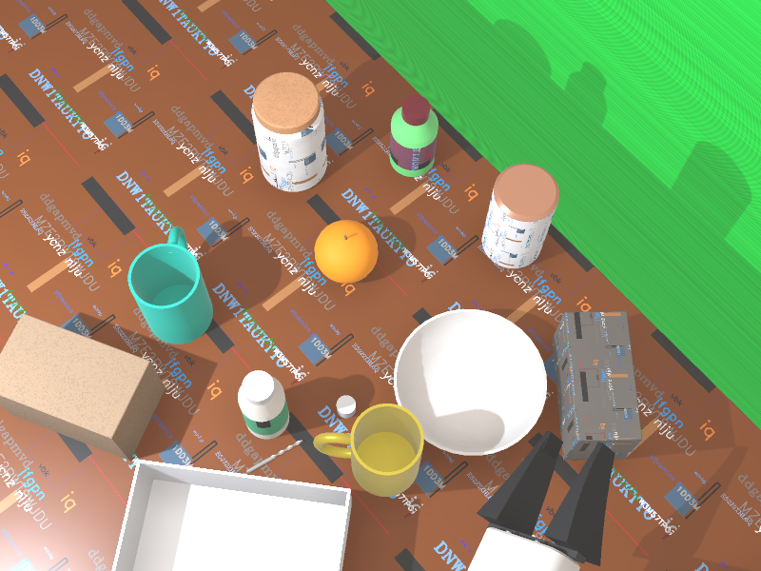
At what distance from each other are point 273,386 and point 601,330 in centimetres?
32.7

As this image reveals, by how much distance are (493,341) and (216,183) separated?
359 millimetres

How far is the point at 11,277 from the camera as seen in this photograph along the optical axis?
113.8cm

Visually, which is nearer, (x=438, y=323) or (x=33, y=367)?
(x=33, y=367)

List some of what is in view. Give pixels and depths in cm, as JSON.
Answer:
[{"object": "bottle", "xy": [413, 137], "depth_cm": 112.4}, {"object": "mug", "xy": [380, 448], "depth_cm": 106.5}]

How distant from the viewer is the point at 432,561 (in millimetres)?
1026

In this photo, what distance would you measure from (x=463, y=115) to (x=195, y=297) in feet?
2.794

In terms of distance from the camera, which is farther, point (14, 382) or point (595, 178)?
point (595, 178)

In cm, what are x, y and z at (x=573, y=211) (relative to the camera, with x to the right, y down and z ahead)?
(30.5, -11.7, 166.9)

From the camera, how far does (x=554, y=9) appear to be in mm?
1365

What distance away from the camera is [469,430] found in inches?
42.24

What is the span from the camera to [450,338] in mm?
1104

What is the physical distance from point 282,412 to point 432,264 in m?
0.245

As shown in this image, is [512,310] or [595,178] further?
[595,178]

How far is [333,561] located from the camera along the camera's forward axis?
1.021 metres

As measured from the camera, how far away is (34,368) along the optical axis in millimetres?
1007

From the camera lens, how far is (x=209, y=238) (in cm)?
116.0

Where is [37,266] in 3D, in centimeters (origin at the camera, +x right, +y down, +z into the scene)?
(-37.2, -2.0, 114.4)
